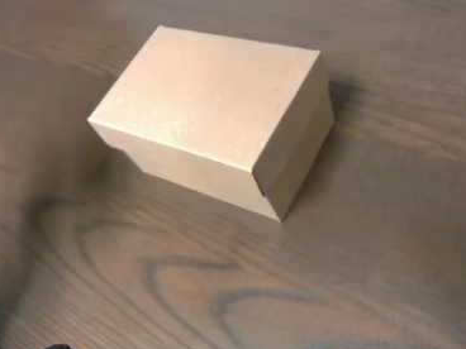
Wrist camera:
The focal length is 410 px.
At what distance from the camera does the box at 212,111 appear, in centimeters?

Around 36.1 centimeters.

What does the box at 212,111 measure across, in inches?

Around 8.4 inches.

